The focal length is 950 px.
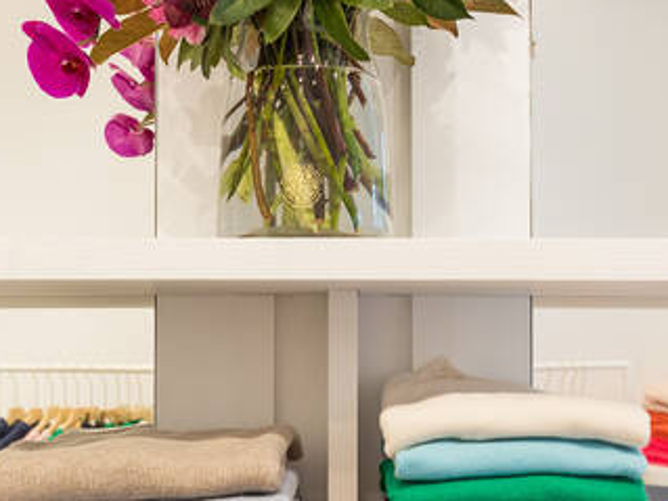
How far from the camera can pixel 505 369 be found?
101 centimetres

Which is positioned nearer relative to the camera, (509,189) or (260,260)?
(260,260)

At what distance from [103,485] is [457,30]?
1.94ft

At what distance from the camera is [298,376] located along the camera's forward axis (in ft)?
3.28

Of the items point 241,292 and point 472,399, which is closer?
point 472,399

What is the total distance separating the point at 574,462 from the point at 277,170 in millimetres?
348

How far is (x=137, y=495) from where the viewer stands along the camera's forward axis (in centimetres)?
77

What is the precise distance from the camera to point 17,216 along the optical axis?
1498mm

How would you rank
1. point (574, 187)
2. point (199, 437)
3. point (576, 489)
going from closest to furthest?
point (576, 489)
point (199, 437)
point (574, 187)

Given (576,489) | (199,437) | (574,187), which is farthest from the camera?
(574,187)

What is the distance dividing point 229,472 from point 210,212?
330mm

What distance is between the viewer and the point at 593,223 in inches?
57.6

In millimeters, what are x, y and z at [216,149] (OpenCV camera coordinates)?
(-124, -105, 1022)

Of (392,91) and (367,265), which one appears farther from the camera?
(392,91)

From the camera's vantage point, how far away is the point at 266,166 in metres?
0.83

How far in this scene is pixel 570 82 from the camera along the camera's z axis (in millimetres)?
1426

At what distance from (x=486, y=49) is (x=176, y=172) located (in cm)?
36

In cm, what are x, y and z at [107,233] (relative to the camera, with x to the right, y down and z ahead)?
(-34, -2, 144)

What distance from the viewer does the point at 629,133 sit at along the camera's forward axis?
1.49 m

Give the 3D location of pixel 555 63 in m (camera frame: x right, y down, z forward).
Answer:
(0.31, -0.26, 1.36)

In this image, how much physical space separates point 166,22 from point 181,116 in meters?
0.21

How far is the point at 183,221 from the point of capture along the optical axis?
1.01m

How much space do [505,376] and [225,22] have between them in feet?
1.56
